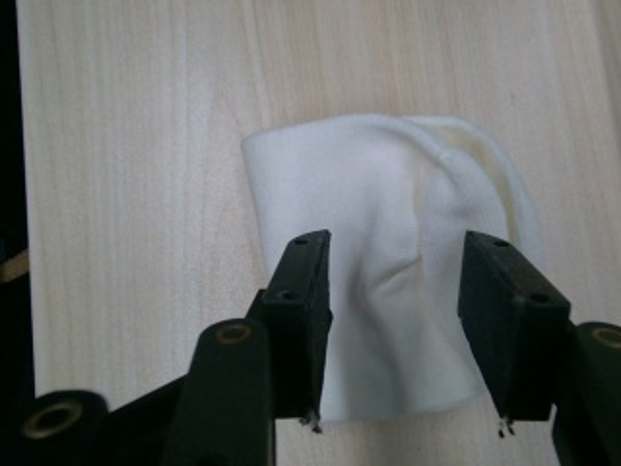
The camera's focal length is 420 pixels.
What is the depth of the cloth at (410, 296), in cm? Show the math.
True size ~ 9.3 cm
Edge pixels: (377, 115), (431, 411)
Apparent size = sqrt((431 - 377)**2 + (411 - 115)**2) = 301 px
Distance from the camera = focal length * true size / apparent size = 420 * 9.3 / 301 = 13.0 cm
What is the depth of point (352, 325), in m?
0.124
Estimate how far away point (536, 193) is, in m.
0.142
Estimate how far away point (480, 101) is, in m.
0.146
